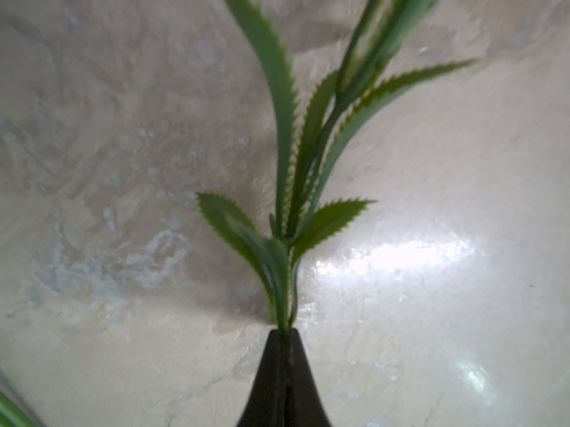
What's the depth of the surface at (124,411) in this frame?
~12.9 cm.
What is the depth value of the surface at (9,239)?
~9.1 cm.
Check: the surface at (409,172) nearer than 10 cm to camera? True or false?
True.
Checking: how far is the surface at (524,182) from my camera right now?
~8.1 cm.
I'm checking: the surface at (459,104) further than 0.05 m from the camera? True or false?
True.
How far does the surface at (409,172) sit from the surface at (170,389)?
~14.4 cm.
